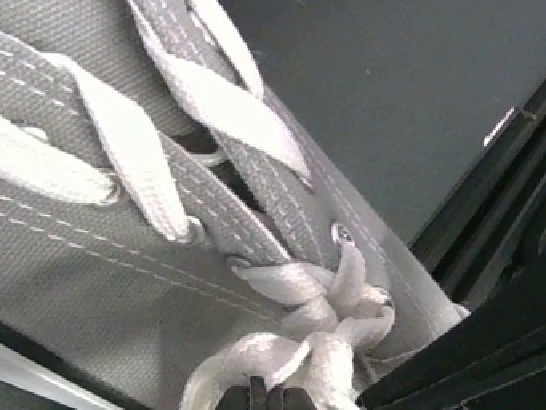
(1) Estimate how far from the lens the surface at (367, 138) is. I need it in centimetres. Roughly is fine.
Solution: About 24 cm.
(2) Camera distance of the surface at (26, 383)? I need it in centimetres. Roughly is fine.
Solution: About 12 cm.
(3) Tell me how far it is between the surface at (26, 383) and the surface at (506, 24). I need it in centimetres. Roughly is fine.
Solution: About 30 cm.
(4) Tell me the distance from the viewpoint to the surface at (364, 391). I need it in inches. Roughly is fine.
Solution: About 4 in.
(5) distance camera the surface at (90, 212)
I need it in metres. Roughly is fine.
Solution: About 0.11 m.
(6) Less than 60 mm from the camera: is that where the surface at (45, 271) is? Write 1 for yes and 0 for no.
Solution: 0
